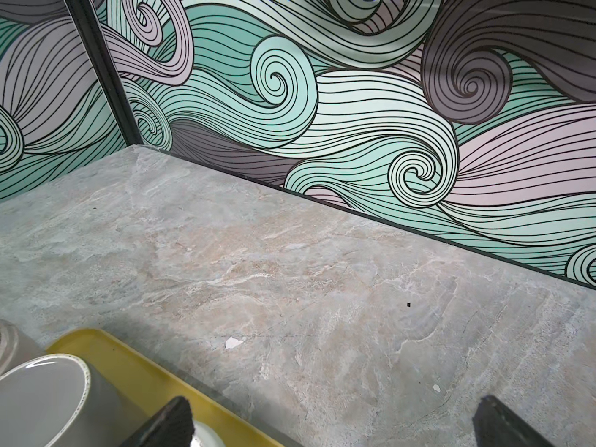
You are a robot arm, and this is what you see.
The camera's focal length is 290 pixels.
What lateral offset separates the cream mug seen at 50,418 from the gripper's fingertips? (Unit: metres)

From here, 0.182 m to the left.

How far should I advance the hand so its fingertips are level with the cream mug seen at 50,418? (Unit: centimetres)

6.1 cm in the pointing direction.

